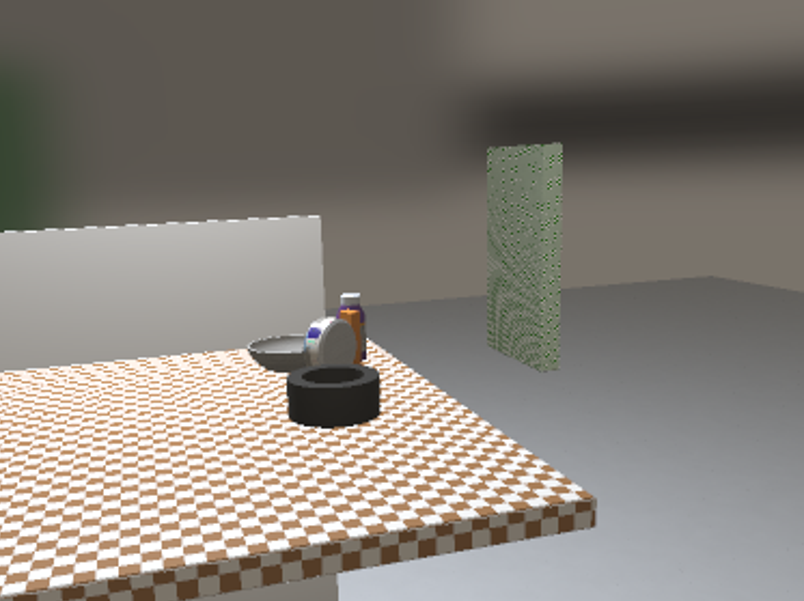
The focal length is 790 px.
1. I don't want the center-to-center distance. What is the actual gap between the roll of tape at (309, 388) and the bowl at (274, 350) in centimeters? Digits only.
13
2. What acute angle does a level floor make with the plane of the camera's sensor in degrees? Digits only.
80
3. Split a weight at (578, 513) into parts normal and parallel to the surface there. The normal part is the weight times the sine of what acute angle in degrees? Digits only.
1
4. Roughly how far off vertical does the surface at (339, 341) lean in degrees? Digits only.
0
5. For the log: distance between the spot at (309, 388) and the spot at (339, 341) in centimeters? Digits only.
21
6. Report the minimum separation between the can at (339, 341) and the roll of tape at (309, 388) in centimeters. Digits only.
7
